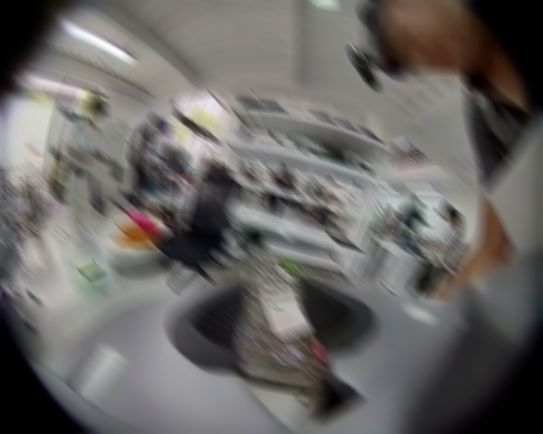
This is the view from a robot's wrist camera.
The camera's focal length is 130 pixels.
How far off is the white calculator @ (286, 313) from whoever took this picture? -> 1.1 feet
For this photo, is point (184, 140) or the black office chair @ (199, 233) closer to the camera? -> the black office chair @ (199, 233)
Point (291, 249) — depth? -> 6.5 feet
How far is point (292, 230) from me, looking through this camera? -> 4.8 feet
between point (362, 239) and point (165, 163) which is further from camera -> point (165, 163)
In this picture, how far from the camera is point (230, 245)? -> 5.0 feet
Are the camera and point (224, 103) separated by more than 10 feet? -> yes
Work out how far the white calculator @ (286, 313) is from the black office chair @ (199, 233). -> 3.7 feet
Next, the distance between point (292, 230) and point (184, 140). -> 17.9 feet
